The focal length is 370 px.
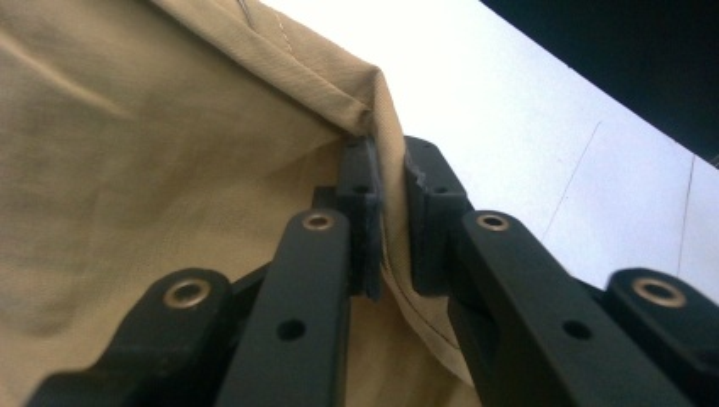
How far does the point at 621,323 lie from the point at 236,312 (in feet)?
0.216

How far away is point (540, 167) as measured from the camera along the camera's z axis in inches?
10.61

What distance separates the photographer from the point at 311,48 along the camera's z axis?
14.0 cm

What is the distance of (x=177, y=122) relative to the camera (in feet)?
0.475

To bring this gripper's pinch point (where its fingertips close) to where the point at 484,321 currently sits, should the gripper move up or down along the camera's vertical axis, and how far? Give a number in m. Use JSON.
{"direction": "down", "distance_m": 0.029}

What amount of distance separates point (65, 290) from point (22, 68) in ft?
0.272

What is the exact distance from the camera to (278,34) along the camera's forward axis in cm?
14.3

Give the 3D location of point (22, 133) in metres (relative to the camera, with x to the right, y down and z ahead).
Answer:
(-0.122, -0.026, 0.132)

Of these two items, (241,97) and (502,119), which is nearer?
(241,97)

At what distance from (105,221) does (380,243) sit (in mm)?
120

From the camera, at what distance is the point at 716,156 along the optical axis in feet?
1.600

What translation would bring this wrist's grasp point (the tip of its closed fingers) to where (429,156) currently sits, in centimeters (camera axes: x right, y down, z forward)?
(1.6, -0.9, 0.2)

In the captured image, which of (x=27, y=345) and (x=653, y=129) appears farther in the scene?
(x=653, y=129)

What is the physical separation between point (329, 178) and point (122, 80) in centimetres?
8.7

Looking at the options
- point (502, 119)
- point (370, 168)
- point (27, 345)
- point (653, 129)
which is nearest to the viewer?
point (370, 168)

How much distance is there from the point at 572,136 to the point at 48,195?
0.344 meters

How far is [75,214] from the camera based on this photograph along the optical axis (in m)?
0.142

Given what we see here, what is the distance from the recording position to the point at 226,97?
146 mm

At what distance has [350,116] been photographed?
0.441ft

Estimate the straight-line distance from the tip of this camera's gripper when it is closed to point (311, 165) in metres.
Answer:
0.057

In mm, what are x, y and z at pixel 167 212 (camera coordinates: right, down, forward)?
(-82, 4, 156)

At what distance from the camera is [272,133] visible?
0.501 ft

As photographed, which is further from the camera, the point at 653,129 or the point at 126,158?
the point at 653,129

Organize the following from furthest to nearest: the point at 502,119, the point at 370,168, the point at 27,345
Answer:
the point at 502,119
the point at 27,345
the point at 370,168

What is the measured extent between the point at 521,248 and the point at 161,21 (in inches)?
5.82

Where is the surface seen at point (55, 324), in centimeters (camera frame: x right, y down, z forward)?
(-11.4, 4.5, 13.6)

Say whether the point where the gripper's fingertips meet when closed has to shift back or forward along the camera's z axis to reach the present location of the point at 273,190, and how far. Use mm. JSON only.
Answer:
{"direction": "forward", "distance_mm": 54}
